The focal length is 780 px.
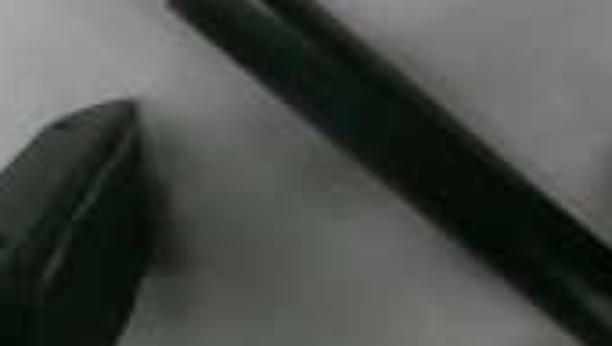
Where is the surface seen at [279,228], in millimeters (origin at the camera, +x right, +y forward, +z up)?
(-4, 106, -7)

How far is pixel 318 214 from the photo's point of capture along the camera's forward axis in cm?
10.5

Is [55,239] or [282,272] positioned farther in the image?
[282,272]

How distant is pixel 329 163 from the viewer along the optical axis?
103 mm

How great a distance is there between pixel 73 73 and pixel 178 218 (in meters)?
0.023

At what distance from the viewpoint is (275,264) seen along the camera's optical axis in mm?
107

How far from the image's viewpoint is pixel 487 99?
0.101 meters

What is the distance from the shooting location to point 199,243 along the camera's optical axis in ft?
0.349

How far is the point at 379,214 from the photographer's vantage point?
0.105 meters

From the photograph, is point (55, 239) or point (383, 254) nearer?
point (55, 239)

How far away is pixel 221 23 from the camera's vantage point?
80 millimetres

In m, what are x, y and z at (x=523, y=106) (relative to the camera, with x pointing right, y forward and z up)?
(0.029, 0.101, 0.009)

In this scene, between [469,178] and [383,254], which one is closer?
[469,178]

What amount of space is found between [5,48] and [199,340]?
0.047 m

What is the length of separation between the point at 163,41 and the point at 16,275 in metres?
0.047

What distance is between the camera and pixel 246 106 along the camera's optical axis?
0.334 ft

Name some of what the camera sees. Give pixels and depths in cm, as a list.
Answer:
- flat brush (401, 149): 8.3 cm
